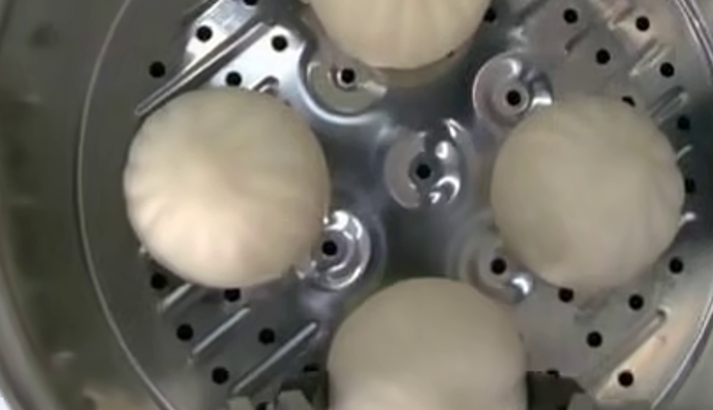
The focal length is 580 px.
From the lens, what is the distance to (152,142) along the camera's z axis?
207 millimetres

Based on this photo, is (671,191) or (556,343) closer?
(671,191)

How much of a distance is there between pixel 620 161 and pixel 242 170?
5.13 inches

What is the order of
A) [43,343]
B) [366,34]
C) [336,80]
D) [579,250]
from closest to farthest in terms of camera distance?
[43,343], [579,250], [366,34], [336,80]

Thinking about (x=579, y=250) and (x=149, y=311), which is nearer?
(x=579, y=250)

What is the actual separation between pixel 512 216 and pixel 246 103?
0.107m

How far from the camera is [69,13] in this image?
0.223 metres

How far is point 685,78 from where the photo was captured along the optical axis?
0.246 m

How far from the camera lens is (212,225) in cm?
20.0

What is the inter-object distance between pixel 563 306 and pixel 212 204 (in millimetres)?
149

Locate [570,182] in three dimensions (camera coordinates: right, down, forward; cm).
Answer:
(7.7, -0.8, 20.3)

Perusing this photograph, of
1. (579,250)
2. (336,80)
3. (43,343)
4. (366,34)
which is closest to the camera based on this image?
(43,343)

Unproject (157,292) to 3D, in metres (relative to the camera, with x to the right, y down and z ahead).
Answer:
(-0.082, 0.037, 0.243)

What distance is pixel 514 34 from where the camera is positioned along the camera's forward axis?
0.253m

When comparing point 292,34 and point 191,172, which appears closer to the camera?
point 191,172

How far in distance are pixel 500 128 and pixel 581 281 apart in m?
0.074

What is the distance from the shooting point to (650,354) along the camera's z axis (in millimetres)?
235

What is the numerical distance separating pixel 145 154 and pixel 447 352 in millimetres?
130

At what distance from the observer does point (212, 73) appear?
0.254m

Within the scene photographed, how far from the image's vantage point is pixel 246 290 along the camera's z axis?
243mm

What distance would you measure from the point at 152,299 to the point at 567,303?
174 millimetres

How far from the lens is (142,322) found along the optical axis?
0.786ft

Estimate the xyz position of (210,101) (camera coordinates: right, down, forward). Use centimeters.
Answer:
(-5.0, -3.5, 20.8)
